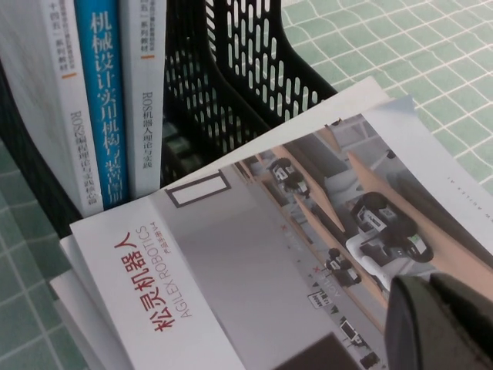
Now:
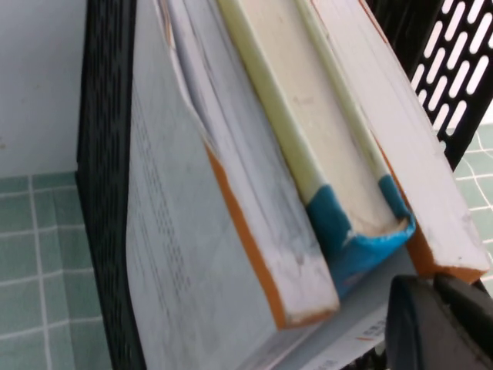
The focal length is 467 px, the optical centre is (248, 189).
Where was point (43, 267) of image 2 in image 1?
out of view
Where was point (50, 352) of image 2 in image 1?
[0, 234]
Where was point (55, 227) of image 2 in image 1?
out of view
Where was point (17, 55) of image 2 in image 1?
out of view
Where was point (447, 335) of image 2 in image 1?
on the gripper
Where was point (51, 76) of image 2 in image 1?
out of view
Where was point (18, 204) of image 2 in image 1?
out of view
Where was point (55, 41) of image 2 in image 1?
out of view
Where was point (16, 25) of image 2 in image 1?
out of view
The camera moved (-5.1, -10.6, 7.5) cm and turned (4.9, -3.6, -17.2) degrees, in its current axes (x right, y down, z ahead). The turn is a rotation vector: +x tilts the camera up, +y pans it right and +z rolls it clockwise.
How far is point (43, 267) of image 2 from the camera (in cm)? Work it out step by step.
Same point in image 1: out of view, so can't triangulate
Depth by eye ~ 38.3 cm
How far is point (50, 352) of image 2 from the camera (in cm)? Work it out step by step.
Same point in image 1: (0, 234)
Lens distortion: small
With the camera's turn undone = (0, 234) rotated by (-4.9, 3.6, 17.2) degrees = (27, 203)
Shift in y = 203 - 352 = -149 px
Pixels from centre = 203 - 189 = 14 px
Depth = (focal length * move down - pixels from centre * move ahead) / shift = (467 * (-10.6) - 14 * 7.5) / (-149) = (-4950.2 - 105) / (-149) = -5055.2 / (-149) = 33.9 cm
